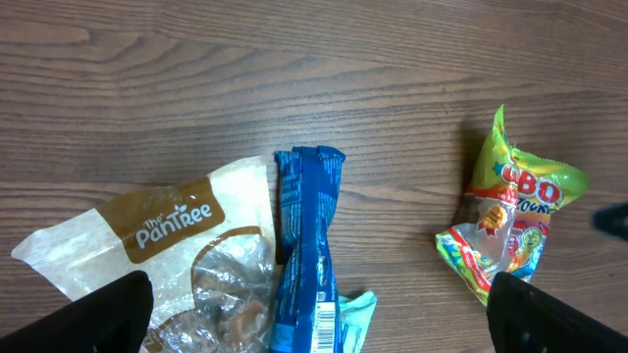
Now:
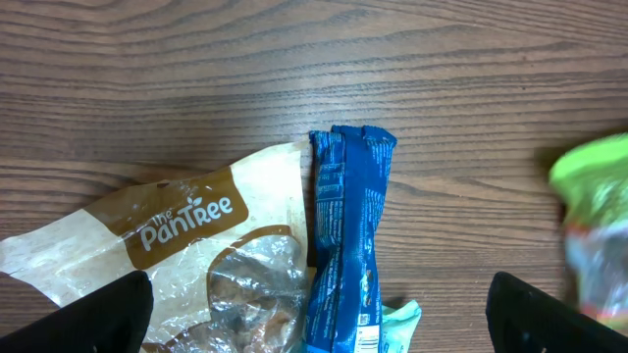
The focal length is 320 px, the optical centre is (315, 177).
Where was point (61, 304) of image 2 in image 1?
[69, 296]
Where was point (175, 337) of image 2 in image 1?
[164, 323]
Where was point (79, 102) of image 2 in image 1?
[85, 134]
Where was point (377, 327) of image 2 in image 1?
[333, 304]
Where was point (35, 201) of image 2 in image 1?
[44, 217]
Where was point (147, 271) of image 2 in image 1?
[143, 267]
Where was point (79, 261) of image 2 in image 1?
[86, 258]
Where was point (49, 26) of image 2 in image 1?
[63, 77]
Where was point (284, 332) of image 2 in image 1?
[258, 320]
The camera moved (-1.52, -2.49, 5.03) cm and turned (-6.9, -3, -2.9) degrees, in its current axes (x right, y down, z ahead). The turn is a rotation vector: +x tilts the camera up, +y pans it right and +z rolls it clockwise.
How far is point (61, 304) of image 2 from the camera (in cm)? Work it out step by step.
Same point in image 1: (69, 296)
Lens distortion: small
With the camera's turn undone = (69, 296) rotated by (6.9, 3, 2.9) degrees = (98, 239)
Disparity in y = 239 - 304 = -65 px
Pixels from centre = 239 - 177 = 62 px
Depth = (focal length * move down - pixels from centre * move ahead) / disparity = (320 * (-2.49) - 62 * 5.03) / (-65) = (-796.8 - 311.86) / (-65) = -1108.66 / (-65) = 17.1 cm
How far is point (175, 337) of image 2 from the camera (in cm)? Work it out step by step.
Same point in image 1: (164, 323)
Lens distortion: small
With the camera's turn undone = (164, 323) rotated by (6.9, 3, 2.9) degrees = (184, 269)
Disparity in y = 269 - 337 = -68 px
Pixels from centre = 269 - 177 = 92 px
Depth = (focal length * move down - pixels from centre * move ahead) / disparity = (320 * (-2.49) - 92 * 5.03) / (-68) = (-796.8 - 462.76) / (-68) = -1259.56 / (-68) = 18.5 cm
